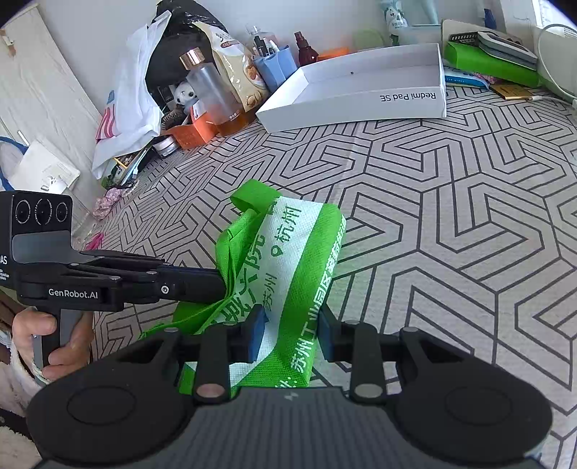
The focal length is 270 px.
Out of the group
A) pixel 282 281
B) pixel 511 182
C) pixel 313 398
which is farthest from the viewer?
pixel 511 182

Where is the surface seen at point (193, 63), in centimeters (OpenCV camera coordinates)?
(-17.0, -32.2, 36.6)

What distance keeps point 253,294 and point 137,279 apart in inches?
2.79

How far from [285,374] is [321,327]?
1.27 inches

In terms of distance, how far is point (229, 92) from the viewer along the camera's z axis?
422 millimetres

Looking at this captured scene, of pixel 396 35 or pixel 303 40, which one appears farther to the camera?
pixel 303 40

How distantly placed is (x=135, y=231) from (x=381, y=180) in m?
0.364

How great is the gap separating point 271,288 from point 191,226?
203 millimetres

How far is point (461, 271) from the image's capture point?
14.8 cm

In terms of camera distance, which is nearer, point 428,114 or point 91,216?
point 428,114

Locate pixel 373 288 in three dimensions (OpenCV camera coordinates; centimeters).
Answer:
(5.4, 2.6, 16.9)

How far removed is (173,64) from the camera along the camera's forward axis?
407 mm

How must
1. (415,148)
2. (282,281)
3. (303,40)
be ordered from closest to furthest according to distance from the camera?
(282,281)
(415,148)
(303,40)

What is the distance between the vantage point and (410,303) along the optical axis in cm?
15.2

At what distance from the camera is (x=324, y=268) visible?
0.138 m

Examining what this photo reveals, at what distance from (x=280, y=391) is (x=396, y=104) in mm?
310

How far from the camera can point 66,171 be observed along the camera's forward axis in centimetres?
69.1

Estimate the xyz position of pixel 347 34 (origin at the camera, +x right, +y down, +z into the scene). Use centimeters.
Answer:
(11.3, -43.0, 40.6)

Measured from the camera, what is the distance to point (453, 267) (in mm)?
153

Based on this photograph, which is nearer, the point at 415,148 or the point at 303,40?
the point at 415,148

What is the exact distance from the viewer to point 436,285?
0.151 meters

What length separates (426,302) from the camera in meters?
0.147

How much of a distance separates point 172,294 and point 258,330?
6.7 centimetres
